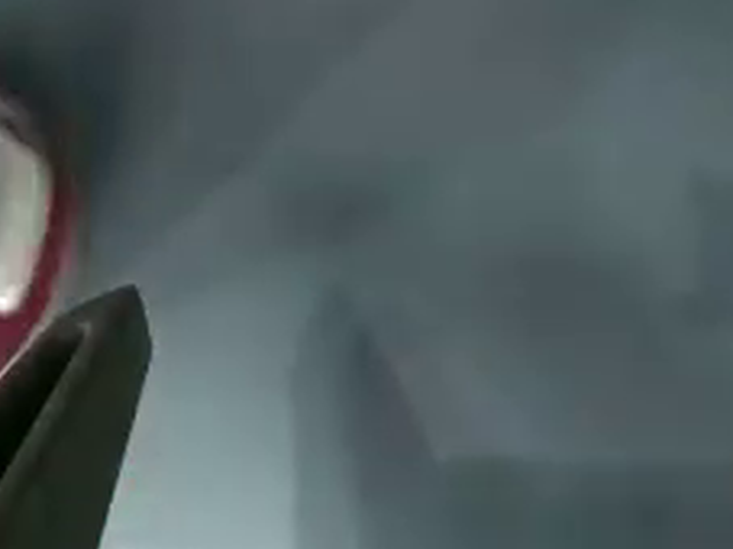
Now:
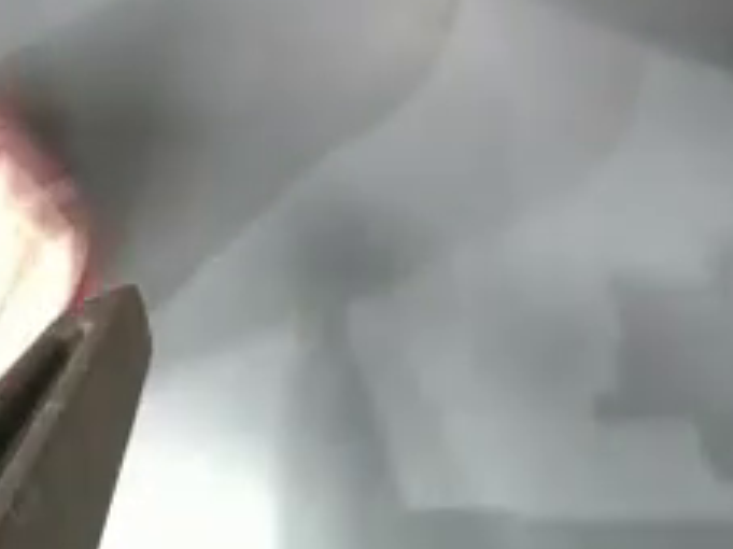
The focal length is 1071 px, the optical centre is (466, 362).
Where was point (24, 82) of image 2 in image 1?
out of view
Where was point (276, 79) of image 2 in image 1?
[253, 13]
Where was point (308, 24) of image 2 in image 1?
out of view
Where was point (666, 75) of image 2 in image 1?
out of view
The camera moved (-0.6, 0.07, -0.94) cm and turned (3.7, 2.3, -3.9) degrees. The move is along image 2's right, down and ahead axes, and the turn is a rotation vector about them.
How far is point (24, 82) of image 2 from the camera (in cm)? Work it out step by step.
Match in image 1: out of view, so can't triangulate
Estimated depth ≈ 21.0 cm
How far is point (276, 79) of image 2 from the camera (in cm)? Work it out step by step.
Match in image 1: (253, 13)
Lens distortion: small
Corrected for the turn = (253, 13) rotated by (-3.7, -2.3, 3.9) degrees = (234, 71)
Parallax in x = 234 - 276 = -42 px
Pixels from centre = 234 - 466 = -232 px
Depth = (focal length × move right - pixels from centre × move ahead) / parallax = (1071 × (-0.6) - (-232) × (-0.94)) / (-42) = (-642.6 - 218.08) / (-42) = -860.68 / (-42) = 20.5 cm
